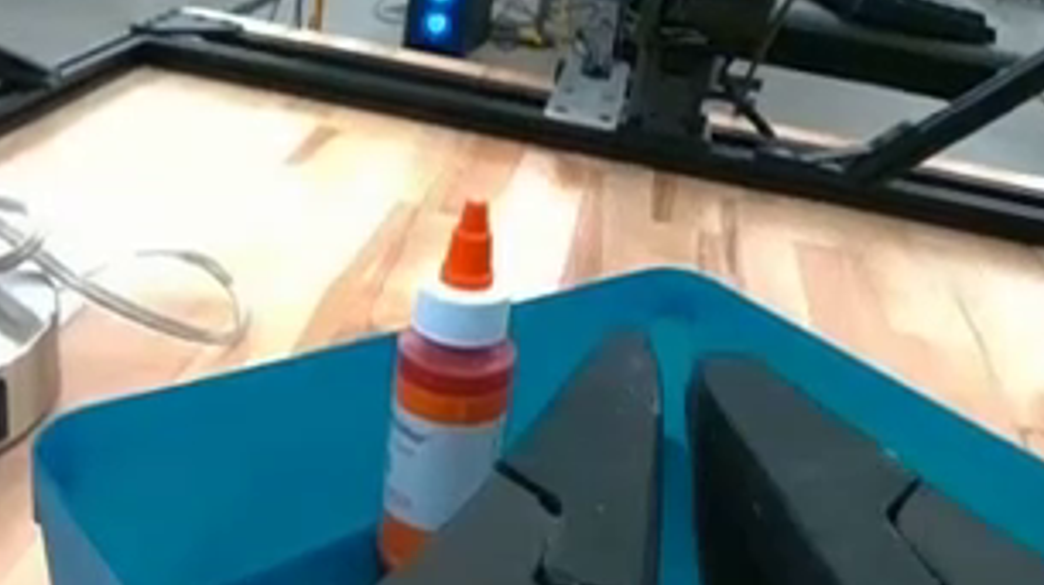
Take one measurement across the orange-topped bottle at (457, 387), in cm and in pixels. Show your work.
Real size ≈ 3.4 cm
Opposite edges: (394, 381), (506, 393)
Size in pixels = √((506 - 394)² + (393 - 381)²) = 113 px
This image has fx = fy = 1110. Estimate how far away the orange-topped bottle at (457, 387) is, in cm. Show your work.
Depth = focal length · real size / size in pixels = 1110 · 3.4 / 113 = 33.4 cm
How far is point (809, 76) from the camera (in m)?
1.75
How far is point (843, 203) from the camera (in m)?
0.91
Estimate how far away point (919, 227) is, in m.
0.88
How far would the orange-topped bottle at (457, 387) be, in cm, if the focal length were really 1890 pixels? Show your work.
Depth = focal length · real size / size in pixels = 1890 · 3.4 / 113 = 56.9 cm
